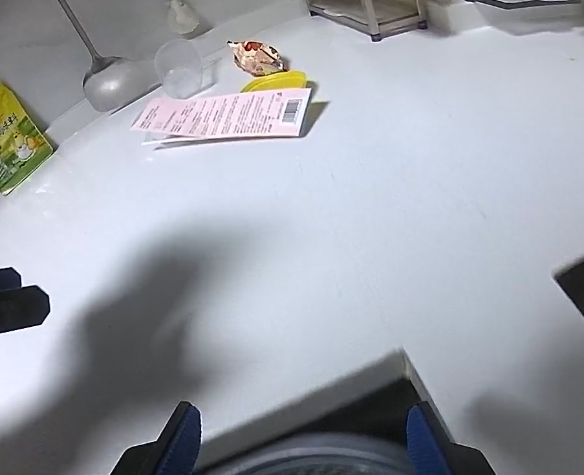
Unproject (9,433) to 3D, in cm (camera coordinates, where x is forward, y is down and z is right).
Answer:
(22.8, 14.0, -22.9)

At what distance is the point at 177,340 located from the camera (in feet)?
0.766

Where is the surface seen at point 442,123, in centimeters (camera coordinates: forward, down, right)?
(29.9, -9.7, 11.9)

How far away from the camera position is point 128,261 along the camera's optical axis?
0.995 feet

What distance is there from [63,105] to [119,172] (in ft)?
0.943

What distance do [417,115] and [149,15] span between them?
1.530ft

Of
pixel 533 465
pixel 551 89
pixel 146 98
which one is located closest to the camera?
pixel 533 465

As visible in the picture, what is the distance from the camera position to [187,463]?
0.091 meters

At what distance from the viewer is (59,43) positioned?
1.637 feet

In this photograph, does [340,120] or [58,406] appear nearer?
[58,406]

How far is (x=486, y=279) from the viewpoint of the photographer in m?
0.197

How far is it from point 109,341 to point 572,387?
0.934 ft

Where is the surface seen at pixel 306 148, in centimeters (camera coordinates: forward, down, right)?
(32.5, -7.4, 1.2)

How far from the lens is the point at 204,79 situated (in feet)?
1.715

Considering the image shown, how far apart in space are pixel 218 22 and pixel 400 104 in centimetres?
40.4

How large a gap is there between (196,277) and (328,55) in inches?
13.13

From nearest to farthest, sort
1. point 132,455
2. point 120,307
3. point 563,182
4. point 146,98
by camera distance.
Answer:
point 132,455 → point 563,182 → point 120,307 → point 146,98

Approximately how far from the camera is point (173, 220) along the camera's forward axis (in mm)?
317

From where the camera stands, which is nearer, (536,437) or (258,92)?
(536,437)

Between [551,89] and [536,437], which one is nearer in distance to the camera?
[536,437]

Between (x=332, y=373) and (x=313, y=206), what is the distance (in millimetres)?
123

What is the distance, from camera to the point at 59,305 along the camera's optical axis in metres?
0.302

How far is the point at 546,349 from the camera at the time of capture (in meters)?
0.161
